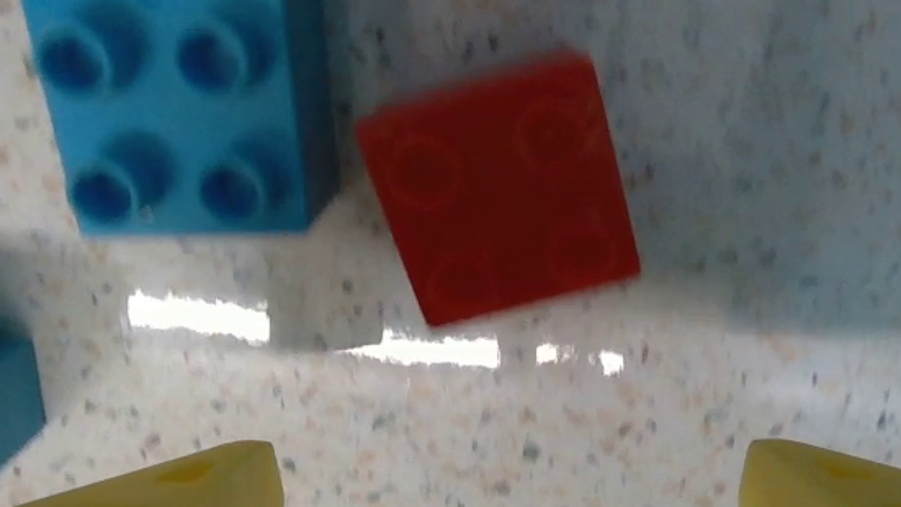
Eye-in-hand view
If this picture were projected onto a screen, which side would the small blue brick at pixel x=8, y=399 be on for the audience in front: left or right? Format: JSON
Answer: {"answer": "left"}
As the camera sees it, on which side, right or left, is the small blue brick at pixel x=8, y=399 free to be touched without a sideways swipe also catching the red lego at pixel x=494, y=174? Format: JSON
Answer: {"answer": "left"}
